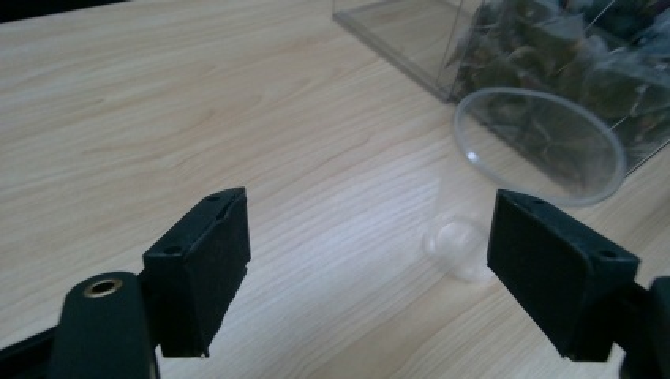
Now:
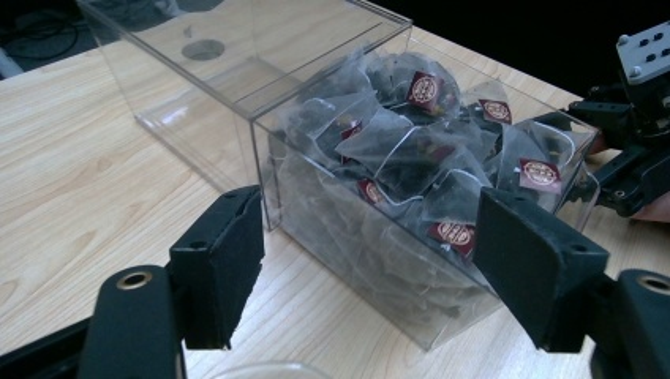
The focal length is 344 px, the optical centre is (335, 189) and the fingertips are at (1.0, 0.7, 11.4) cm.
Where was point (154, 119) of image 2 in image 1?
[351, 17]
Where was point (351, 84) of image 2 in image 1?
out of view
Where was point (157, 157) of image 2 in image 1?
[352, 43]
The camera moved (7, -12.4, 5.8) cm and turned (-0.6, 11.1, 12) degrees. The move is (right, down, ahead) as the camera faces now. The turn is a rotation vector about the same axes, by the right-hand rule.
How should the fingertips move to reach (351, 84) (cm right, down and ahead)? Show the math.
In image 1: out of view, so can't triangulate
Estimated depth: about 20.7 cm
Right of the camera = (x - centre x) * depth / focal length = (351 - 335) * 20.7 / 344 = 1.0 cm
Down from the camera = (y - centre y) * depth / focal length = (84 - 189) * 20.7 / 344 = -6.3 cm
From the fingertips = (right, down, depth) - fingertips = (1.0, -6.3, 20.7) - (1.0, 0.7, 11.4) = (0.0, -7.0, 9.3) cm
Between the fingers? no
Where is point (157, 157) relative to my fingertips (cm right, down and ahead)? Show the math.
In image 1: (352, 43)
Lens distortion: small
Without the rotation = (352, 43) rotated by (0.6, -11.1, -12) degrees = (253, 43)
Shift in y = 43 - 157 = -114 px
Pixels from centre = 43 - 189 = -146 px
Depth = (focal length * move down - pixels from centre * move ahead) / shift = (344 * (-12.4) - (-146) * 5.8) / (-114) = (-4265.6 - (-846.8)) / (-114) = -3418.8 / (-114) = 30.0 cm
Right of the camera = (x - centre x) * depth / focal length = (157 - 335) * 30.0 / 344 = -15.5 cm
Down from the camera = (y - centre y) * depth / focal length = (157 - 189) * 30.0 / 344 = -2.8 cm
From the fingertips = (right, down, depth) - fingertips = (-15.5, -2.8, 30.0) - (1.0, 0.7, 11.4) = (-16.5, -3.5, 18.6) cm
Between the fingers? no
